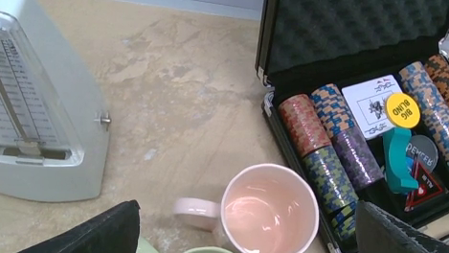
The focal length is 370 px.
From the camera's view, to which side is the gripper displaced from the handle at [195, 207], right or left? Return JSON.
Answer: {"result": "right"}
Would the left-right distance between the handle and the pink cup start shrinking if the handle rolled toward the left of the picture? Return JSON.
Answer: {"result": "no"}
